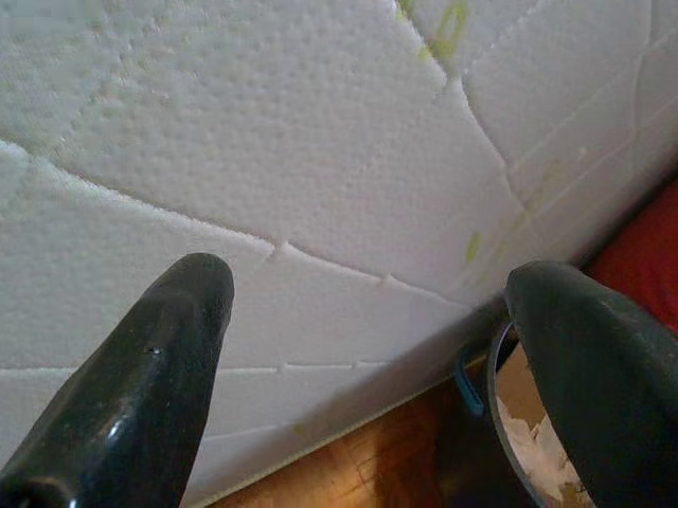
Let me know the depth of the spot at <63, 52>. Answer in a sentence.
The spot at <63, 52> sits about 10.0 cm away.
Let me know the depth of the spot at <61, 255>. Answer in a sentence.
The spot at <61, 255> sits about 14.3 cm away.
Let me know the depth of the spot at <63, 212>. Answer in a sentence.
The spot at <63, 212> sits about 13.1 cm away.
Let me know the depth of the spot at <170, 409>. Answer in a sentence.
The spot at <170, 409> sits about 6.4 cm away.
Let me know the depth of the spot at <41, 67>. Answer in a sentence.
The spot at <41, 67> sits about 10.1 cm away.
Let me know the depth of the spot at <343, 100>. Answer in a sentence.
The spot at <343, 100> sits about 15.5 cm away.
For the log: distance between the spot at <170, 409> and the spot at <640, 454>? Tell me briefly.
Close to 6.8 cm.
